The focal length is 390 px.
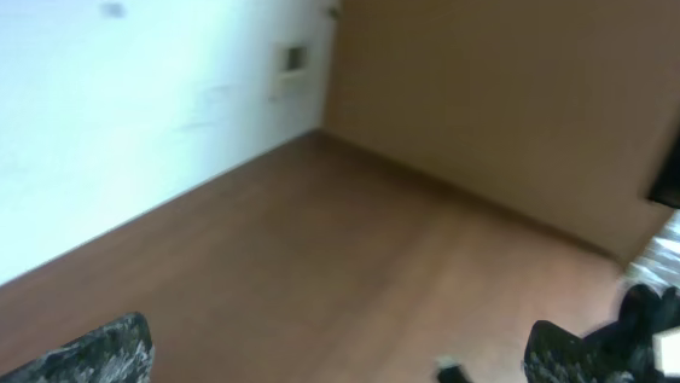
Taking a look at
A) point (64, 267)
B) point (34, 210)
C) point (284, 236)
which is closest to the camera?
point (34, 210)

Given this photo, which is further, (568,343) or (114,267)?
(114,267)

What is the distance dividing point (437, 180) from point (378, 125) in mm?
214

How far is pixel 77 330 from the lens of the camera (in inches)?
19.22

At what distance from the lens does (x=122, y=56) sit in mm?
543

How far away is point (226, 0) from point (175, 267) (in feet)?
1.456

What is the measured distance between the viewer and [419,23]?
0.895 meters

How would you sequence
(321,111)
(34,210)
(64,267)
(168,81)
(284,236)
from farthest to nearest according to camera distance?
(321,111) > (284,236) > (168,81) > (64,267) > (34,210)

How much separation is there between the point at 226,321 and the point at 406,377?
0.255m

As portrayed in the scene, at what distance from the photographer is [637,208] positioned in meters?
0.802

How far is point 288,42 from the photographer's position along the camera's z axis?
0.852 m

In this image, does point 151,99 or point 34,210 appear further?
point 151,99

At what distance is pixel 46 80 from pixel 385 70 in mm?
706

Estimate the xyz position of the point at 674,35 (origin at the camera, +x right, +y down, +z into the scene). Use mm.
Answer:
(588, -274, 678)

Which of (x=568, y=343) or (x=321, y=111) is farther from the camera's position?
(x=321, y=111)

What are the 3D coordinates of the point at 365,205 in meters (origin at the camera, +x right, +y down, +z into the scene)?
(0.054, 0.031, 0.835)

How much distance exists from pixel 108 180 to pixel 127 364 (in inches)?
23.83

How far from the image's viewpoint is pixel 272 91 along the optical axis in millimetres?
875

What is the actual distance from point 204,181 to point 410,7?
1.954 feet

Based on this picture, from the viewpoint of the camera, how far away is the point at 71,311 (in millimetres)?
509

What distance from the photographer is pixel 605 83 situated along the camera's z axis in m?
0.753

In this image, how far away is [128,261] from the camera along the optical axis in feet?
1.952

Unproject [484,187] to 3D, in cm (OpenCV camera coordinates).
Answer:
(35.5, -0.9, 95.4)
